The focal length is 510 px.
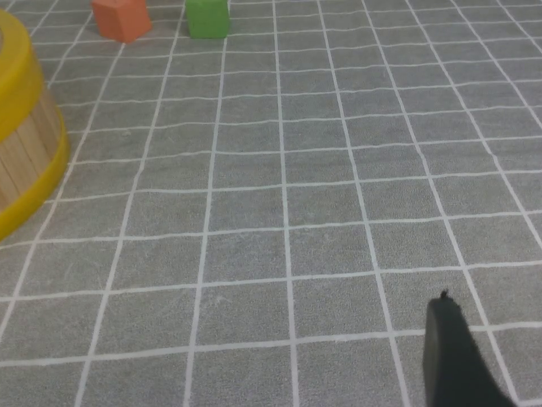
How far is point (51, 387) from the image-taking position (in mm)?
241

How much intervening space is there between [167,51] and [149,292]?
29.1 centimetres

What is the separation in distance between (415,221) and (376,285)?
0.056m

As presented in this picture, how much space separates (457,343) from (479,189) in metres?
0.253

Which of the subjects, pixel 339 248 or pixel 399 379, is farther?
pixel 339 248

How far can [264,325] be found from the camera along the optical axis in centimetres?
25.6

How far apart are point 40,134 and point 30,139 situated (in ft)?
0.039

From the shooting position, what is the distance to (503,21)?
504 mm

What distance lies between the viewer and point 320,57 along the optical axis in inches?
18.46

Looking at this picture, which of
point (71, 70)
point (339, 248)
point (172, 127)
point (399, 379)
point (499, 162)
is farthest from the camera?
point (71, 70)

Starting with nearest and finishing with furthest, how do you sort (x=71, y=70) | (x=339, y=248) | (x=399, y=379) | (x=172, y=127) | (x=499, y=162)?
(x=399, y=379)
(x=339, y=248)
(x=499, y=162)
(x=172, y=127)
(x=71, y=70)

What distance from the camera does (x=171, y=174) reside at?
351 mm

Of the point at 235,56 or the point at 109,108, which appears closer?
the point at 109,108

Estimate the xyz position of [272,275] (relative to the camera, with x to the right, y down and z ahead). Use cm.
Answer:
(0.1, 3.9, 28.0)

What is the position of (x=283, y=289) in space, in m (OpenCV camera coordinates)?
(0.006, 0.046, 0.271)

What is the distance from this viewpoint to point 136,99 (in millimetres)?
433

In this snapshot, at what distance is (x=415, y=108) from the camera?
1.297 feet

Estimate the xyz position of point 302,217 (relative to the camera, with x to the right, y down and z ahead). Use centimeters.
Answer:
(1.9, 0.8, 31.2)

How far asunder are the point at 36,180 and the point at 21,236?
3.8 cm

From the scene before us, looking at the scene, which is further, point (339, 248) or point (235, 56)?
point (235, 56)

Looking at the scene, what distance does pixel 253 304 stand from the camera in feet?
0.872

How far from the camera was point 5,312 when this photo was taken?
27.6cm

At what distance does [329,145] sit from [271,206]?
74 mm
